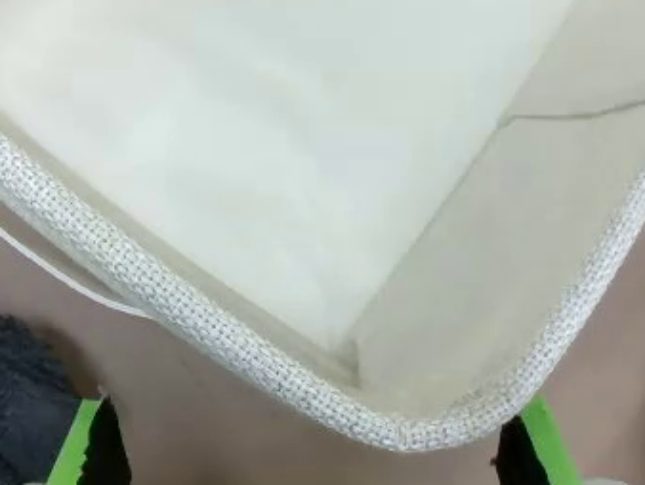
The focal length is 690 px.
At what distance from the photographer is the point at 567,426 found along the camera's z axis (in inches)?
10.50

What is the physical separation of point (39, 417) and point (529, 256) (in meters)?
0.14

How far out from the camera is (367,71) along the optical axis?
0.876 ft

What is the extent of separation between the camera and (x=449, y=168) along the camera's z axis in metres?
0.27

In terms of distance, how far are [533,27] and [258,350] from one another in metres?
0.23

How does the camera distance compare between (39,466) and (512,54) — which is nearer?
(39,466)

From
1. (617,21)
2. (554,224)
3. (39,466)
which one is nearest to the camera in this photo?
(554,224)

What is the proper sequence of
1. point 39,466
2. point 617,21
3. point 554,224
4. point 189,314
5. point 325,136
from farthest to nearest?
point 325,136
point 617,21
point 39,466
point 554,224
point 189,314

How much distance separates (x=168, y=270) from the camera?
4.59 inches

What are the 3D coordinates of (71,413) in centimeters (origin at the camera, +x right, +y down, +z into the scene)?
(-7.4, 5.2, 19.3)

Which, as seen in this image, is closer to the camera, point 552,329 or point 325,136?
point 552,329

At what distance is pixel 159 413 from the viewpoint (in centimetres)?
24.1

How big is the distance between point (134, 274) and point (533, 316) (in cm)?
7.7

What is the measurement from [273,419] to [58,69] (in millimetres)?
156

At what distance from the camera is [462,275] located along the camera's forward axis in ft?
0.64

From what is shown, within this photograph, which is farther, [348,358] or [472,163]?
[472,163]

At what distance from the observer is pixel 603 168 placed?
153 millimetres

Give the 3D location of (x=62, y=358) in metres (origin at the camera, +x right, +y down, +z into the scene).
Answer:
(-0.095, 0.043, 0.238)

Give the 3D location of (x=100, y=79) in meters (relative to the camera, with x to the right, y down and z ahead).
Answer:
(-0.085, -0.062, 0.250)

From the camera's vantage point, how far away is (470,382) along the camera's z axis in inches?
5.28

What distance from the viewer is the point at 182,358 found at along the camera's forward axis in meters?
0.24

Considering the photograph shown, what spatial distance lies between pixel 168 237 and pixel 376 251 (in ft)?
0.25

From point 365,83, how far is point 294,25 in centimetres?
3.6
